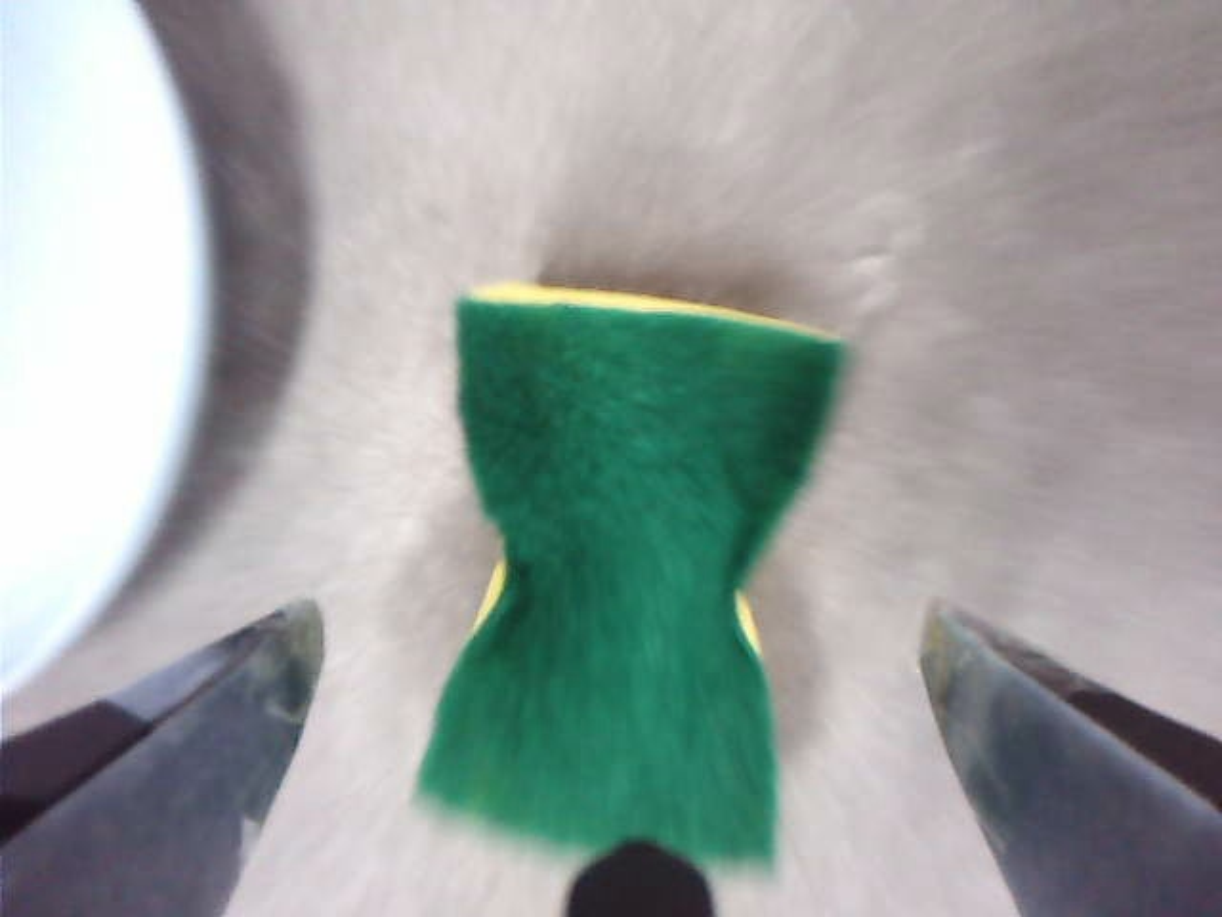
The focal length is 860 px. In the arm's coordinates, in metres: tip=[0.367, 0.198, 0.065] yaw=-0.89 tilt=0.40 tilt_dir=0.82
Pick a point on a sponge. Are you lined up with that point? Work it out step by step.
Sponge: at (623, 572)
Spot straight below the gripper: (629, 607)
Error right in the picture ≈ -0.001 m
Error up in the picture ≈ 0.006 m
Picture right, in the arm's axes = (cos(yaw), sin(yaw)) = (cos(-0.89), sin(-0.89)) = (0.629, -0.777)
Picture up, in the arm's axes = (-sin(yaw), cos(yaw)) = (0.777, 0.629)
Move = error right × picture right + error up × picture up = -0.001 × (0.629, -0.777) + 0.006 × (0.777, 0.629) = (0.004, 0.005) m
Target = tip + move = (0.367, 0.198) + (0.004, 0.005) = (0.371, 0.203) m
Distance to move = √(0.004² + 0.005²) = 0.006 m
Lined up (within 0.02 m)? 0.006 < 0.02, so yes
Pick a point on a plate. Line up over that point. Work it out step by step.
Plate: at (77, 344)
Spot straight below the gripper: (629, 607)
Error right in the picture ≈ -0.115 m
Error up in the picture ≈ 0.048 m
Picture right, in the arm's axes = (cos(yaw), sin(yaw)) = (cos(-0.89), sin(-0.89)) = (0.629, -0.777)
Picture up, in the arm's axes = (-sin(yaw), cos(yaw)) = (0.777, 0.629)
Move = error right × picture right + error up × picture up = -0.115 × (0.629, -0.777) + 0.048 × (0.777, 0.629) = (-0.035, 0.120) m
Target = tip + move = (0.367, 0.198) + (-0.035, 0.120) = (0.332, 0.318) m
Distance to move = √((-0.035)² + 0.120²) = 0.125 m
Already lined up (within 0.02 m)? 0.125 ≥ 0.02, so no
